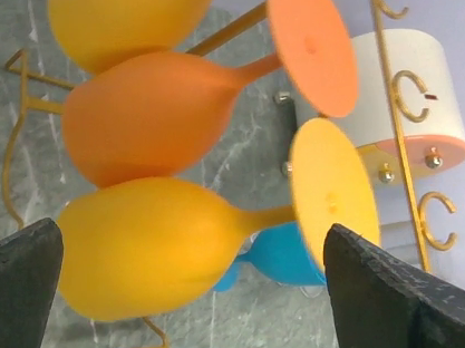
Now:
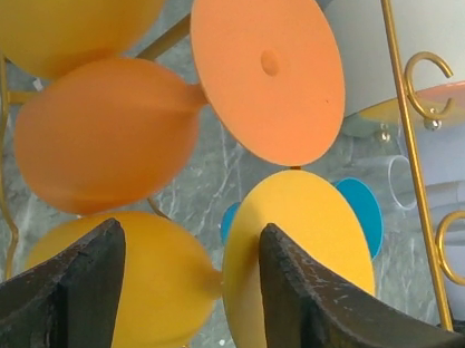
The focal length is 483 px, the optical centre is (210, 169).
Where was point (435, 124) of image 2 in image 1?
[388, 177]
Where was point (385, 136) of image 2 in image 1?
hidden
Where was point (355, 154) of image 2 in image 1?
hidden
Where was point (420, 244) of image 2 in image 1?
hidden
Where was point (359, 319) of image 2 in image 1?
on the gripper
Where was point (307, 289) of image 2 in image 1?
on the gripper
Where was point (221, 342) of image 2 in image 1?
out of view
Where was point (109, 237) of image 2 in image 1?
on the gripper
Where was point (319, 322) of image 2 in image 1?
on the gripper
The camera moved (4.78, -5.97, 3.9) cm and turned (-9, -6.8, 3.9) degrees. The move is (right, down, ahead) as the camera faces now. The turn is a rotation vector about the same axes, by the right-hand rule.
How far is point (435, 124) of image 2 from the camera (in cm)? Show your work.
In image 1: (388, 177)
Lens distortion: small
Without the rotation = (388, 177) rotated by (9, 6.8, -3.9) degrees = (457, 84)
Shift in y = 84 - 124 = -40 px
Pixels from centre = 84 - 169 = -85 px
Depth = (focal length × move down - pixels from centre × move ahead) / shift = (483 × (-5.97) - (-85) × 3.9) / (-40) = (-2883.51 - (-331.5)) / (-40) = -2552.01 / (-40) = 63.8 cm
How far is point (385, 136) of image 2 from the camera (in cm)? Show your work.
In image 1: hidden, so can't triangulate
Estimated depth ≈ 70.7 cm
